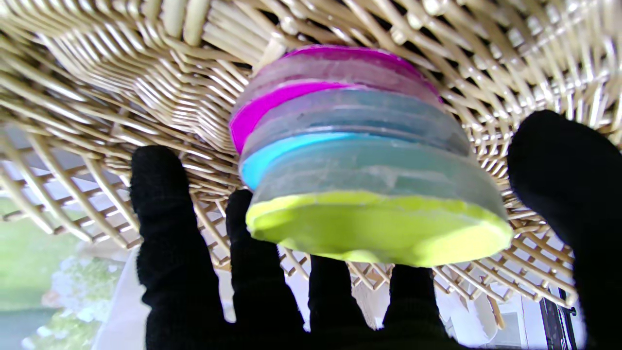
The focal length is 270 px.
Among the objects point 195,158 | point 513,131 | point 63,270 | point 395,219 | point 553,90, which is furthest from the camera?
point 63,270

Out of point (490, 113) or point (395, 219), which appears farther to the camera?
point (490, 113)

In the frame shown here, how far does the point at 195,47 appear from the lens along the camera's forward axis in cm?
9.2

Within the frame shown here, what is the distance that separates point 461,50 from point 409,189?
0.185 ft

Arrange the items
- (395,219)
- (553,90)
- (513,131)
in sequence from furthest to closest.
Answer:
(513,131) > (553,90) > (395,219)

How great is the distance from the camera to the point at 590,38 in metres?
0.076

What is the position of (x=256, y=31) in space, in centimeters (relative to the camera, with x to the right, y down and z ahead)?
(-2.0, -4.7, 8.8)

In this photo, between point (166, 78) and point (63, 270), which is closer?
point (166, 78)

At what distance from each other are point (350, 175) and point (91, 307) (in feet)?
1.158

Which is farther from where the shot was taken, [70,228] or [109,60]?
[70,228]

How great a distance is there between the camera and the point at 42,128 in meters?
0.105

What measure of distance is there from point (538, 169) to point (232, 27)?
95 millimetres

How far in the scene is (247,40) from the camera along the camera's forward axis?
0.090m

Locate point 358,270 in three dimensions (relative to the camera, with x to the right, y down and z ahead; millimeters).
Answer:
(29, 69, 185)

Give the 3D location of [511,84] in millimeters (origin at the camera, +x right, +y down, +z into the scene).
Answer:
(70, -32, 95)

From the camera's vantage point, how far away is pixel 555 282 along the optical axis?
140 millimetres

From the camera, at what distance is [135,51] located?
0.094 meters

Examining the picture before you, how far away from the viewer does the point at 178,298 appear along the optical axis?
83 mm

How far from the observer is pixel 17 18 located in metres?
0.084

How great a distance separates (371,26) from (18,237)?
393mm

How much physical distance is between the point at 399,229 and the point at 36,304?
1.208 feet

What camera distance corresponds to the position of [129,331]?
11.13 inches

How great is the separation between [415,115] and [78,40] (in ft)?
0.386
